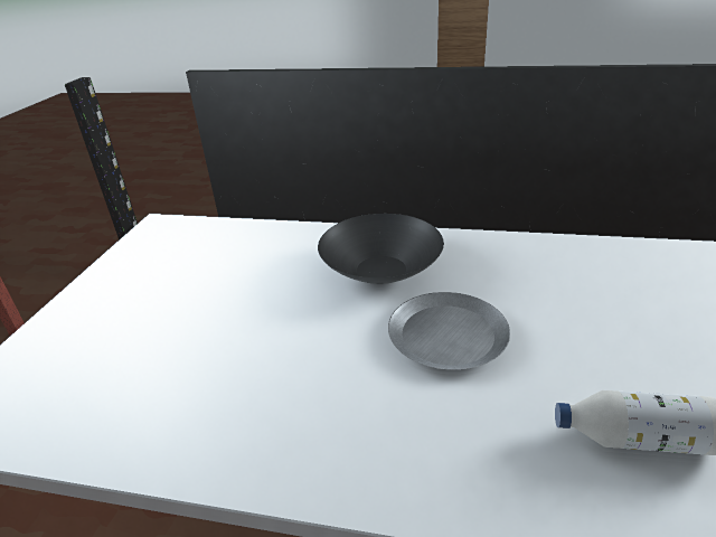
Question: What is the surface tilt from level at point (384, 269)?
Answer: around 0 degrees

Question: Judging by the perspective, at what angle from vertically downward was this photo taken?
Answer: around 57 degrees

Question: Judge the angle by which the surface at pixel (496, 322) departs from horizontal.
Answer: around 29 degrees

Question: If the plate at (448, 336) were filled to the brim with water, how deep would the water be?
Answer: around 0.5 inches

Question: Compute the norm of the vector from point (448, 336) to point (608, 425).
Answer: around 10.7 inches

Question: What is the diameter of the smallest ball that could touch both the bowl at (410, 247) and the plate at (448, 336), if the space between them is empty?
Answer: around 1.4 inches

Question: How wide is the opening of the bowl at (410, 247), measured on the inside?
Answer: around 8.9 inches

